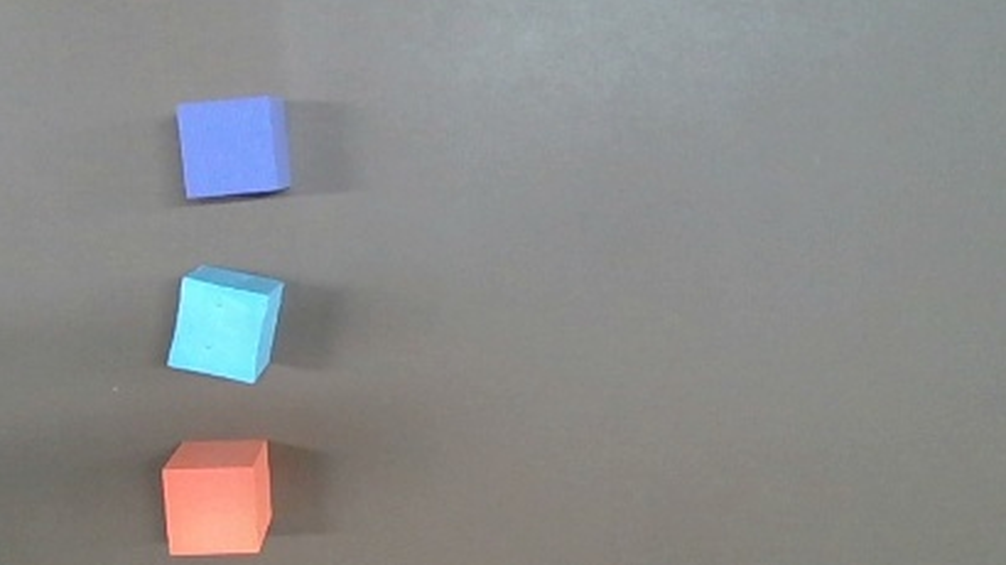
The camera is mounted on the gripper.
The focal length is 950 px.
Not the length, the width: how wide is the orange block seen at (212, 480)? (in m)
0.069m
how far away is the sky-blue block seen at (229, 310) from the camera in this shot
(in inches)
24.4in
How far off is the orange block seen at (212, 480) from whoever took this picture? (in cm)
63.5cm
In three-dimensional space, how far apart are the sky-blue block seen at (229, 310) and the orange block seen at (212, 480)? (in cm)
11.6cm
